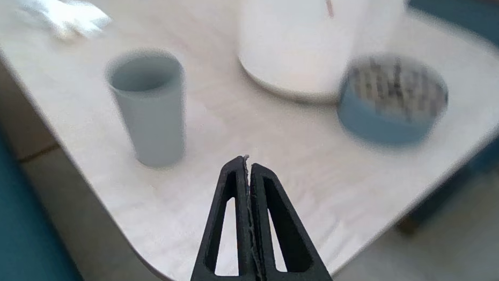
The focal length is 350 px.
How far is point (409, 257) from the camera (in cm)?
121.2
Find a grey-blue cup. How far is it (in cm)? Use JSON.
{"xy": [146, 71], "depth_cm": 37.3}
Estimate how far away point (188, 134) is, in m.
0.450
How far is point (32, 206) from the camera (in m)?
0.747
